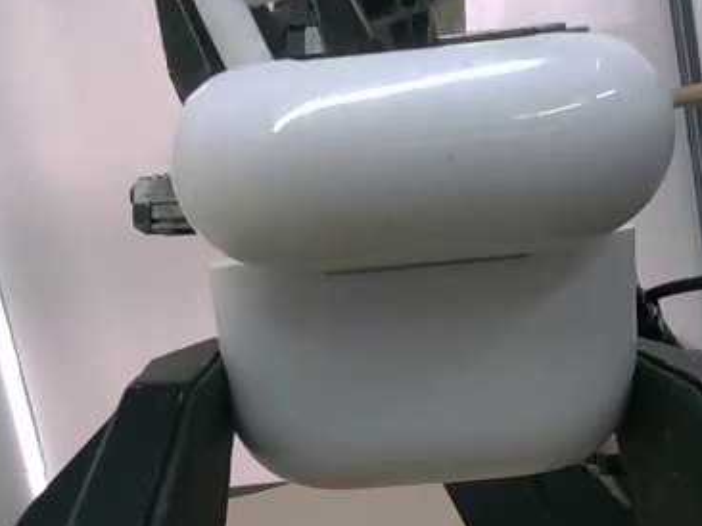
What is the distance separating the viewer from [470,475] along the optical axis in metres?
0.089

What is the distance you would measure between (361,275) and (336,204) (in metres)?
0.014

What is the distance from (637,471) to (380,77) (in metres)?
0.056

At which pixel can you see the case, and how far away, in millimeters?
(430, 338), 86 millimeters

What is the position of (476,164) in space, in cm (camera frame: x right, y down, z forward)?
(1.2, -0.9, 7.1)

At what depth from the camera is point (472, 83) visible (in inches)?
2.81

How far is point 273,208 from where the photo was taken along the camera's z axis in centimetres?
7.3

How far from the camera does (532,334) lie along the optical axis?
8.5 centimetres

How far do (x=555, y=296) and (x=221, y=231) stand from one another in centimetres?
3.7

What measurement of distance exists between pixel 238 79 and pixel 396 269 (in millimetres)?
26

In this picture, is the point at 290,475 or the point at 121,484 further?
the point at 290,475

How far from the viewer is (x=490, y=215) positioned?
0.241ft

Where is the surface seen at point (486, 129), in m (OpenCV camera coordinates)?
(0.012, -0.012, 0.070)

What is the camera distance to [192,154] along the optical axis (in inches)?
2.90

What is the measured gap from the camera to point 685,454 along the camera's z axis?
3.02 inches

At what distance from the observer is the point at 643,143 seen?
0.234 feet
